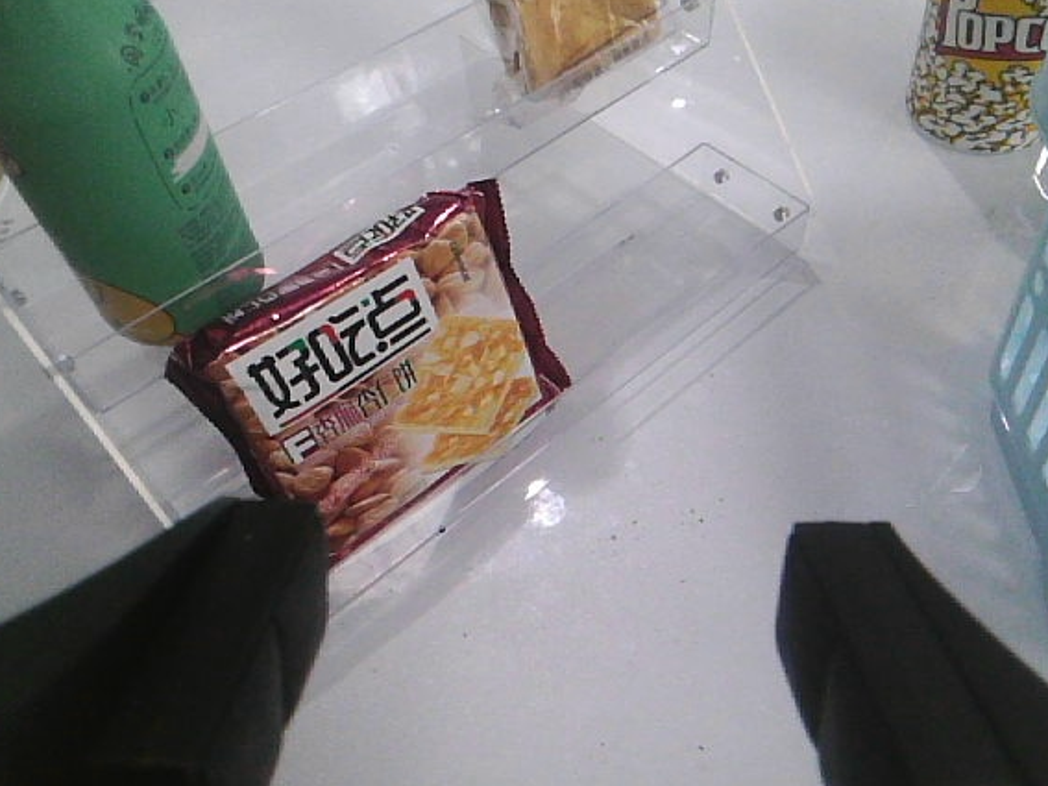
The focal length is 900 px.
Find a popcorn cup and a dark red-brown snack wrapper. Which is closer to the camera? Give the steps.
Popcorn cup: pixel (995, 15), depth ≈ 48.4 cm
Dark red-brown snack wrapper: pixel (390, 367), depth ≈ 36.1 cm
Comparison: 36.1 < 48.4
Closer to the camera: dark red-brown snack wrapper
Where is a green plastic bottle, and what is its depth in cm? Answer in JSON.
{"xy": [87, 110], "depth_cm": 27.6}
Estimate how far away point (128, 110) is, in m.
0.282
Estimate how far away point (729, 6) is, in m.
0.660
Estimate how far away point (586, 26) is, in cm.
42.0
